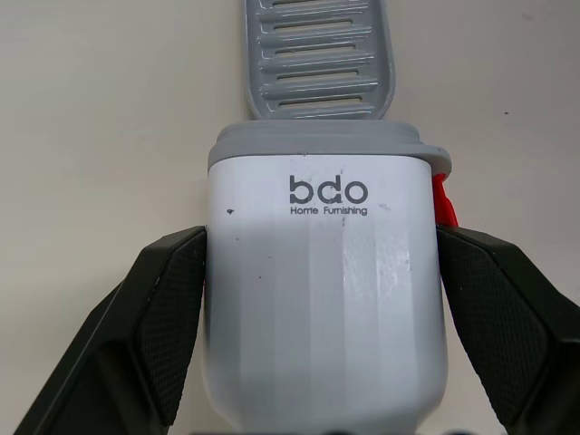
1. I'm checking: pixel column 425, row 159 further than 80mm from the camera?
Yes
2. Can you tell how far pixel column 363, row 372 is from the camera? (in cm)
7.9cm
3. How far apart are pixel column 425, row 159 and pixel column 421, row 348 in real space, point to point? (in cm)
4.9cm
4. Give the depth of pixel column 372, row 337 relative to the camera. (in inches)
3.2in
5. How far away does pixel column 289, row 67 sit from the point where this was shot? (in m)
0.141m
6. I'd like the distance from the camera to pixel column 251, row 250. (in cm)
8.6cm
